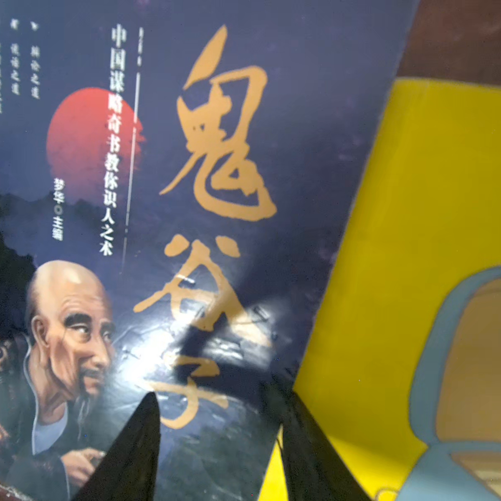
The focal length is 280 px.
**Question:** if the hand moves 6.5 cm straight ahead, does it still fall short of the dark portrait book at (127, 173)
[A] Yes
[B] No
**Answer:** [B] No

**Question:** Does the end effector have to travel left to line up with the yellow cartoon book at (452, 216)?
[A] No
[B] Yes
**Answer:** [A] No

**Question:** how far left right up down to get on the dark portrait book at (127, 173)
[A] left: 3.0 cm, then up: 6.7 cm
[B] left: 3.0 cm, then down: 6.7 cm
[C] right: 3.0 cm, then down: 6.7 cm
[D] right: 3.0 cm, then up: 6.7 cm
**Answer:** [A] left: 3.0 cm, then up: 6.7 cm

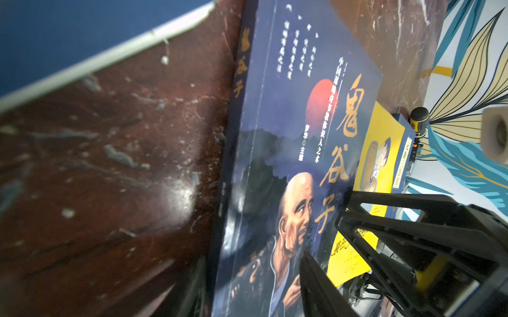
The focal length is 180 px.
**Question:** if the hand moves 6 cm straight ahead, does it still fall short of the dark portrait book at (289, 136)
[A] Yes
[B] No
**Answer:** [B] No

**Question:** Does the end effector have to travel left to line up with the dark portrait book at (289, 136)?
[A] Yes
[B] No
**Answer:** [B] No

